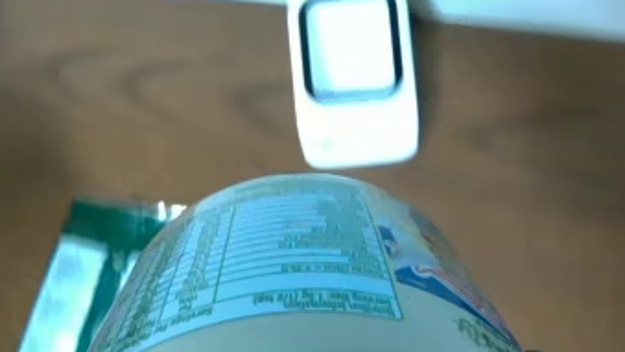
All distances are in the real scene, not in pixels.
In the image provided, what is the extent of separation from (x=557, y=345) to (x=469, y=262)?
0.083m

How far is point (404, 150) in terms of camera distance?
0.469 metres

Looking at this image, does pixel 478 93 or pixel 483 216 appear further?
pixel 478 93

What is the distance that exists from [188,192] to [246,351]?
0.443 metres

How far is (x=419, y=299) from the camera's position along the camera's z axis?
0.079 metres

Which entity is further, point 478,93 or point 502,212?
point 478,93

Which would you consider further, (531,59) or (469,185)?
(531,59)

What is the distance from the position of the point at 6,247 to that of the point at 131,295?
47.7cm

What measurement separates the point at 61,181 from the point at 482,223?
0.356 metres

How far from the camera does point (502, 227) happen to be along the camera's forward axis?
1.498ft

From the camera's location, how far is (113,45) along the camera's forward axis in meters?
0.562

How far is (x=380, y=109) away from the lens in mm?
435

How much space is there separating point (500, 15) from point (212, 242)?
476mm

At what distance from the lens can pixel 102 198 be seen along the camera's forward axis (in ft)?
1.663

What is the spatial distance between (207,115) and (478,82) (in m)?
0.231

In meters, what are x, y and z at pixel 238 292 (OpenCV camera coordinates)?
(-0.010, 0.015, 0.077)

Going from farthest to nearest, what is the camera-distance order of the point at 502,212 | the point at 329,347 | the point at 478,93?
the point at 478,93, the point at 502,212, the point at 329,347

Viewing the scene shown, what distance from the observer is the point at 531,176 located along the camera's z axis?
46.8 centimetres

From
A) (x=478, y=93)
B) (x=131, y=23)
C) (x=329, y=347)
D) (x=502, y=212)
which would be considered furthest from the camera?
(x=131, y=23)

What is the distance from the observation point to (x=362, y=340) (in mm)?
69

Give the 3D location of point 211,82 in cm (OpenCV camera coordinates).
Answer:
(-9.0, -8.3, 53.3)

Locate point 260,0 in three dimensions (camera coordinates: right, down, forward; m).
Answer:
(-0.048, -0.162, 0.557)

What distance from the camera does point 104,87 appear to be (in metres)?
0.546
